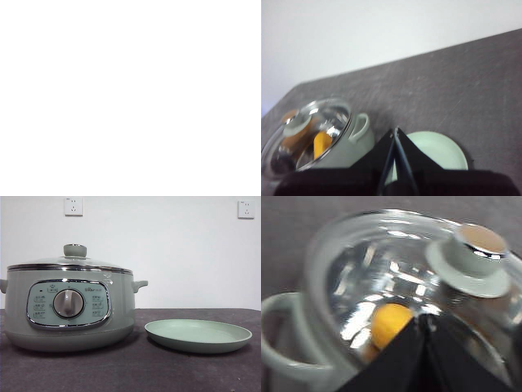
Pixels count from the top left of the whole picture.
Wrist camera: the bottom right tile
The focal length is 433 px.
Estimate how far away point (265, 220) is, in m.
0.593
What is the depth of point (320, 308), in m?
0.286
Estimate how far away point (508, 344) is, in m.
0.430
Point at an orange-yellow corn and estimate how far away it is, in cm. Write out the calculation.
Pixel: (390, 322)
Edge pixels: (369, 339), (402, 305)
Size in the image = sqrt((402 - 369)^2 + (339 - 305)^2) = 47 px
True size: about 4.0 cm
Depth = focal length * true size / size in the image = 433 * 4.0 / 47 = 36.9 cm
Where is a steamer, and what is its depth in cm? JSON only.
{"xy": [323, 331], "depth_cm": 27.7}
